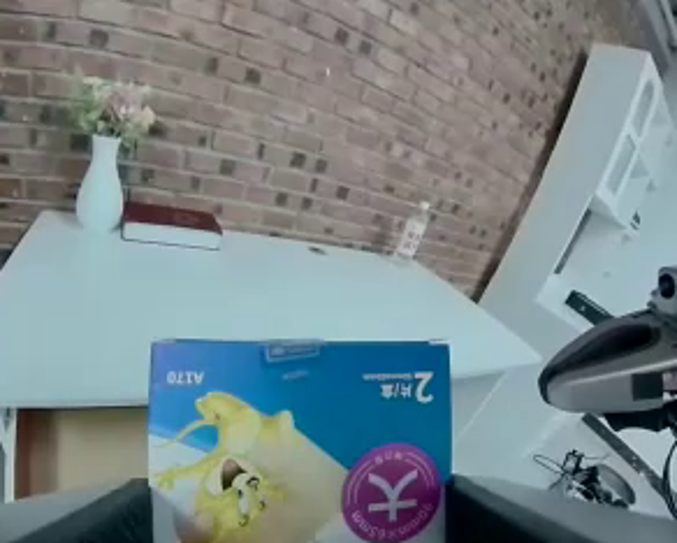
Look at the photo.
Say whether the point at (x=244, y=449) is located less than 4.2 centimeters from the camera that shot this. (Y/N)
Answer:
N
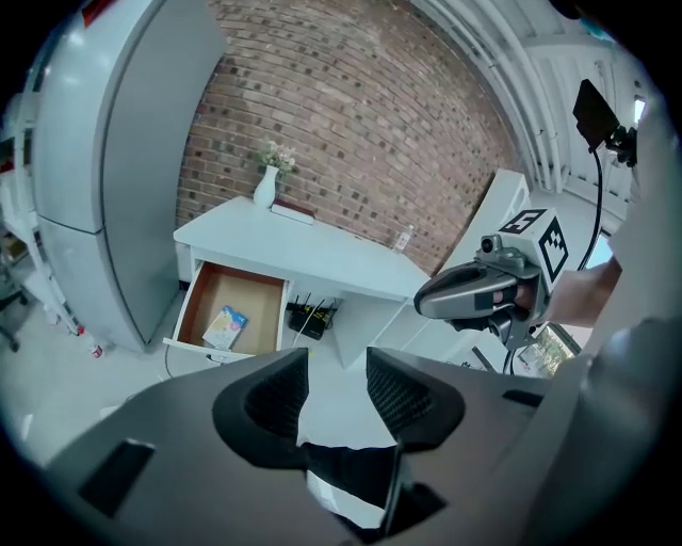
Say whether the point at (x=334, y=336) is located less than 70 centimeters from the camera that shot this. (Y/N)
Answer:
N
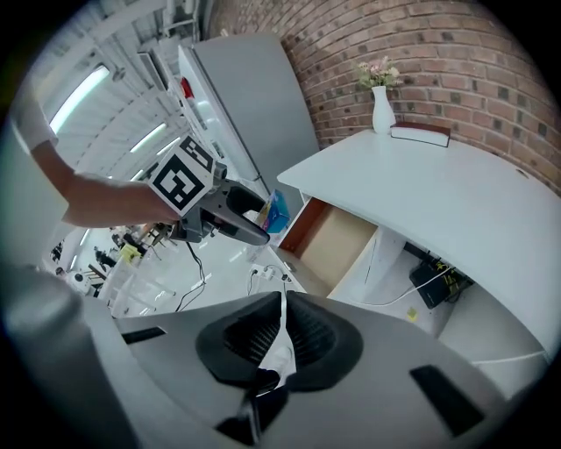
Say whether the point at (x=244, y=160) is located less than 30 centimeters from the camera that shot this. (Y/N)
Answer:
N
